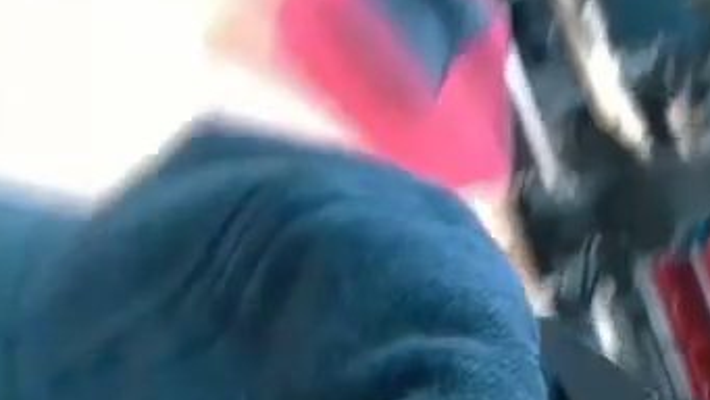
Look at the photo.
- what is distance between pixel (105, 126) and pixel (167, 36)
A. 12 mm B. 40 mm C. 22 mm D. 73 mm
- D.
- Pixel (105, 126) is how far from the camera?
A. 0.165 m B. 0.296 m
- B.
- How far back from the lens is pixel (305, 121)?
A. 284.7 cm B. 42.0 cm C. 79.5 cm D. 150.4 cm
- B.
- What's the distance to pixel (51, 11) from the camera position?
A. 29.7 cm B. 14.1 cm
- A.
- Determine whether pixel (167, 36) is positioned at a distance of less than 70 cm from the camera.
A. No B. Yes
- B.
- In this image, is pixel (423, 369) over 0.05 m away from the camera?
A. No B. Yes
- B.
